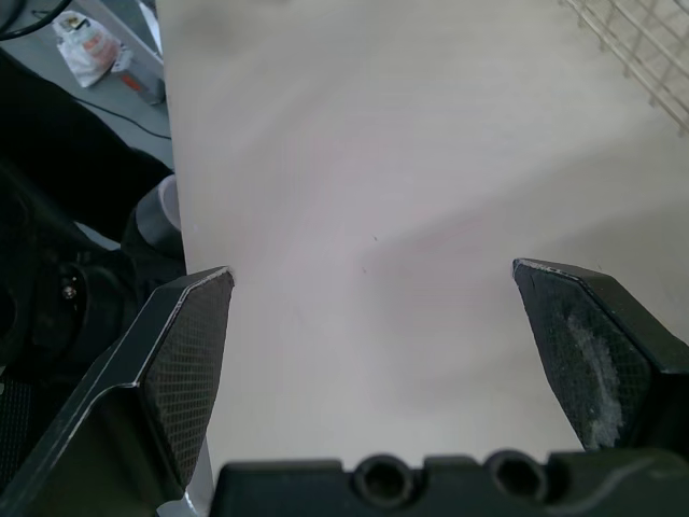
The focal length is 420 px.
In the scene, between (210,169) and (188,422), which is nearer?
(188,422)

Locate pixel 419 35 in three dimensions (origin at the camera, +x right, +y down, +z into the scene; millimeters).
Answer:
(37, -109, 202)

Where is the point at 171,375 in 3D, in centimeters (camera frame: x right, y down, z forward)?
(-2.8, 1.9, 6.7)

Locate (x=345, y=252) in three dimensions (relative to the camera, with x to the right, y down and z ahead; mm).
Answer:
(0, -3, 179)

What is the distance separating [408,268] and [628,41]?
12.2cm

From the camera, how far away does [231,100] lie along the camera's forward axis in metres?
0.241

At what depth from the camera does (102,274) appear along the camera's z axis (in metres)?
0.303

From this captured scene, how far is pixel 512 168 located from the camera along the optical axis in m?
0.161

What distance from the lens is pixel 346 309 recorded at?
170 millimetres

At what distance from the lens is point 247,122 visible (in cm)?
23.0

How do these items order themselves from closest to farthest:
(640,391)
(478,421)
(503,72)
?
(640,391), (478,421), (503,72)

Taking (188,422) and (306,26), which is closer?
(188,422)

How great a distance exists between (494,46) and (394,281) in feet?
0.376

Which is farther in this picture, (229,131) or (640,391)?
(229,131)

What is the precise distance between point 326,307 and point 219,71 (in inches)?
6.78

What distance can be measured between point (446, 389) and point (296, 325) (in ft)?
0.223

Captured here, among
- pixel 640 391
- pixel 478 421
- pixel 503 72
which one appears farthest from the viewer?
pixel 503 72

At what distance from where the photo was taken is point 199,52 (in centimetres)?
27.0

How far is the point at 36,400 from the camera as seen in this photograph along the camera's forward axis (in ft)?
0.846

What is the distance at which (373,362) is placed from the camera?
158 mm

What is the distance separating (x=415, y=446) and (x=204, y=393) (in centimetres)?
8.7

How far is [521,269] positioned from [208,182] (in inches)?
6.99

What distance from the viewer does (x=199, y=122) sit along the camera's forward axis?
24.6 centimetres
